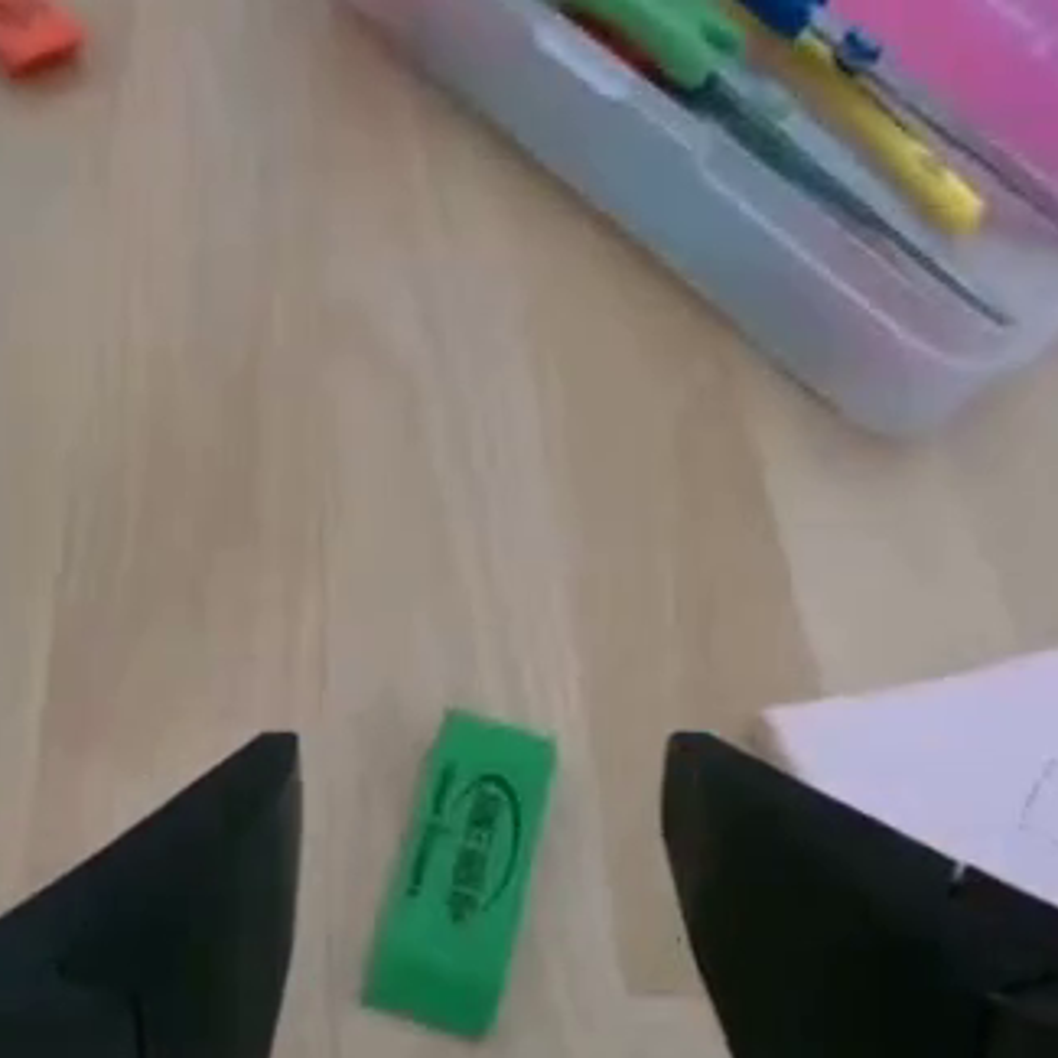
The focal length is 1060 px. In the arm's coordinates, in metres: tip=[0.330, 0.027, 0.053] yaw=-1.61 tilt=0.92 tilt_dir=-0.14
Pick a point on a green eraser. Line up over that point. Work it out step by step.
Green eraser: pixel (460, 870)
Going straight down, the gripper lands at: (401, 916)
Offset right in the image ≈ 0.010 m
Offset up in the image ≈ 0.007 m
Image right, in the arm's axes = (cos(yaw), sin(yaw)) = (cos(-1.61), sin(-1.61)) = (-0.039, -0.999)
Image up, in the arm's axes = (-sin(yaw), cos(yaw)) = (0.999, -0.039)
Move = offset right * image right + offset up * image up = 0.010 * (-0.039, -0.999) + 0.007 * (0.999, -0.039) = (0.007, -0.010) m
New position = tip + move = (0.330, 0.027) + (0.007, -0.010) = (0.337, 0.017) m
Length of the move = sqrt(0.007^2 + (-0.010)^2) = 0.012 m
Lined up before the move (within 0.02 m)? 0.012 < 0.02, so yes
